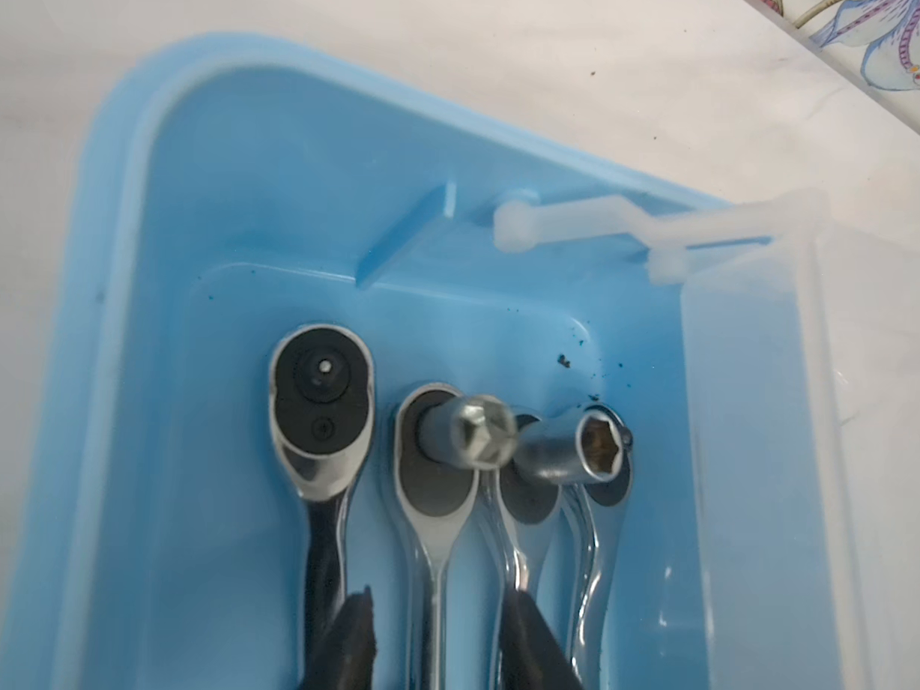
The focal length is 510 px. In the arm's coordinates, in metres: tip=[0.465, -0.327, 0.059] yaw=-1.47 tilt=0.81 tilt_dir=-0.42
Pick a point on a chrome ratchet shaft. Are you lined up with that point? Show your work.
Chrome ratchet shaft: at (425, 647)
Going straight down, the gripper lands at: (359, 579)
Offset right in the picture ≈ 0.014 m
Offset up in the picture ≈ -0.014 m
Picture right, in the arm's axes = (cos(yaw), sin(yaw)) = (cos(-1.47), sin(-1.47)) = (0.101, -0.995)
Picture up, in the arm's axes = (-sin(yaw), cos(yaw)) = (0.995, 0.101)
Move = offset right × picture right + offset up × picture up = 0.014 × (0.101, -0.995) + (-0.014) × (0.995, 0.101) = (-0.013, -0.015) m
Goal = tip + move = (0.465, -0.327) + (-0.013, -0.015) = (0.452, -0.342) m
Length of the move = √((-0.013)² + (-0.015)²) = 0.01985 m
Lined up (within 0.02 m)? 0.01985 < 0.02, so yes
